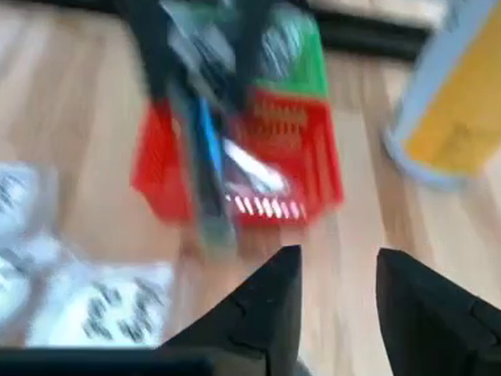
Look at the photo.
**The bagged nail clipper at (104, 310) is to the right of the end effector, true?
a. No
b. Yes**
a. No

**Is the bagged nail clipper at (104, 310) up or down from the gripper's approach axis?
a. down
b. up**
a. down

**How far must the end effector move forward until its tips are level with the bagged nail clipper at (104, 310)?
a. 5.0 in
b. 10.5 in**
a. 5.0 in

